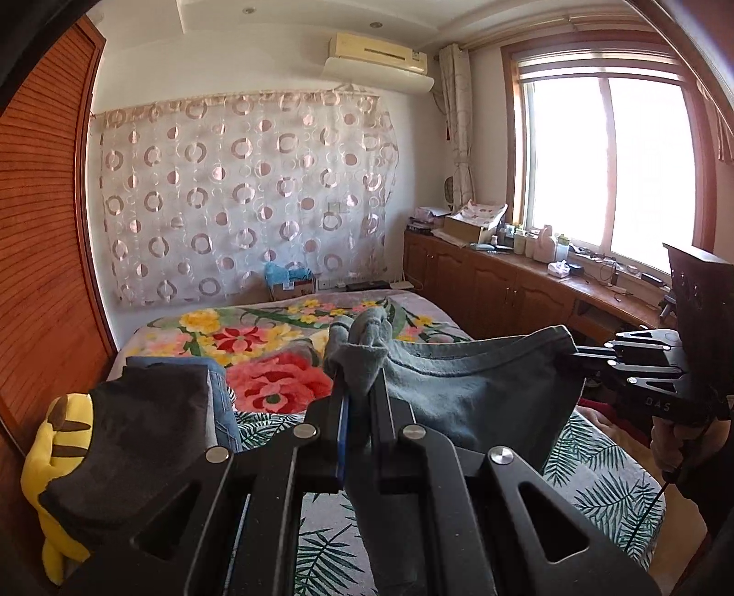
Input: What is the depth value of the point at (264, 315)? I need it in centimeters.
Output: Somewhere near 123 cm.
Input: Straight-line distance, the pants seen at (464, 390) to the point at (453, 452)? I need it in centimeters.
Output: Looks like 10 cm.
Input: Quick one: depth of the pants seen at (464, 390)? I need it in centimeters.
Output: Estimated at 16 cm.
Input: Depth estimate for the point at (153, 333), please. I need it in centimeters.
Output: The point at (153, 333) sits about 95 cm away.
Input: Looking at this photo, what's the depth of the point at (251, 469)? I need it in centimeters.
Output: The point at (251, 469) sits about 6 cm away.
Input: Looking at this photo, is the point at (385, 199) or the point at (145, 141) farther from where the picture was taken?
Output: The point at (385, 199), it's more distant.
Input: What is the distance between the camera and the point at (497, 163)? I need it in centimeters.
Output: 170 cm from the camera.
